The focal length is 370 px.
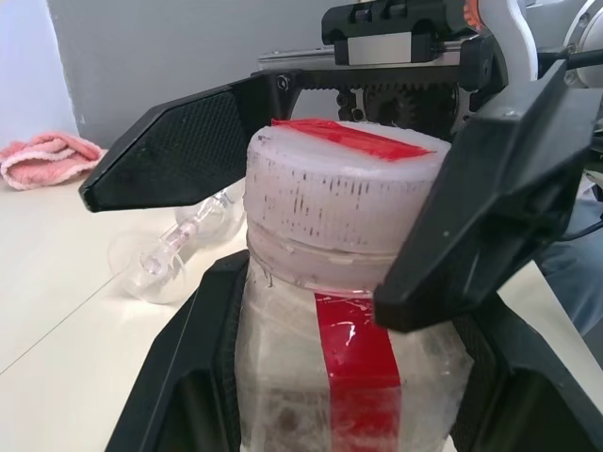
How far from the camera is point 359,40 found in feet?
0.36

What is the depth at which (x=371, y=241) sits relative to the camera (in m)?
0.06

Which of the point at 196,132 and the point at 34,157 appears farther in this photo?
the point at 34,157

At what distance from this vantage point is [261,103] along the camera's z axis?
4.29 inches

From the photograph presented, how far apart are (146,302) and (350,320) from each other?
0.917ft

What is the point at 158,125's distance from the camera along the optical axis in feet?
0.27

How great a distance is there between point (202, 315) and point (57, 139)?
1.977 ft

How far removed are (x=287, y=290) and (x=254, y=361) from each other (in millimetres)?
13

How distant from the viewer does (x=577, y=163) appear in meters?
0.07

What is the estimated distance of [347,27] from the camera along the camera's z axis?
0.362 feet

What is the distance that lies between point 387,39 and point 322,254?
75 mm

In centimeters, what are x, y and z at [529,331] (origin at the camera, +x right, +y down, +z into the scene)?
(4.0, 1.8, 6.5)

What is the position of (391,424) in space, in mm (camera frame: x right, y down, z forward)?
(15, 33, 61)

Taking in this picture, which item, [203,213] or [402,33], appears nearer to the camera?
[402,33]

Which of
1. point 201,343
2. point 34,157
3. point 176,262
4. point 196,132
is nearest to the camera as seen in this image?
point 201,343

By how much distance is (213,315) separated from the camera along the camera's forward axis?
0.213ft

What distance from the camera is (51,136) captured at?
0.54 meters

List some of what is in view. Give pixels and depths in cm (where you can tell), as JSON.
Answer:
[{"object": "whitish cap", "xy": [343, 202], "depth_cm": 5.7}, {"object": "wine glass", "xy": [172, 240]}]
